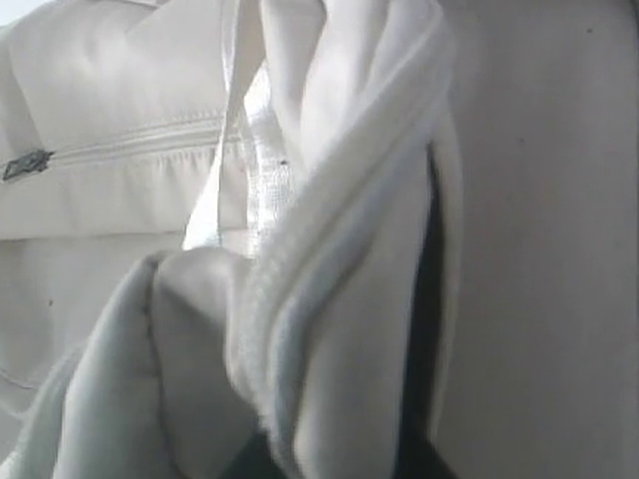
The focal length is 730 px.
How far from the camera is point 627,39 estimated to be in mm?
184

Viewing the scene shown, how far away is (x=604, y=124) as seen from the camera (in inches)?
7.07

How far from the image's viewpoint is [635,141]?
18.1 cm

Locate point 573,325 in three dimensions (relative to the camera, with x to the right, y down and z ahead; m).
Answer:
(0.060, 0.020, 0.171)

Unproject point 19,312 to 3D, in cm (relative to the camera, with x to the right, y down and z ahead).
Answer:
(-14.1, 3.5, 35.2)

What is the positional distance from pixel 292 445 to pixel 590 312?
0.361 feet

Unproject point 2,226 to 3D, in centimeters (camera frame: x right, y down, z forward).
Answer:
(-14.9, -0.6, 35.0)

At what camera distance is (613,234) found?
0.178 meters

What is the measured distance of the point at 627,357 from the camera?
176 mm

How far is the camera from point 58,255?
341 millimetres

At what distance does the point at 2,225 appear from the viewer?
13.77 inches

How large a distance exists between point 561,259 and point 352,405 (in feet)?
0.335

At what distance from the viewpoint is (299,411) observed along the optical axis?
87mm

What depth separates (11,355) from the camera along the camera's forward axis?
35.0 centimetres
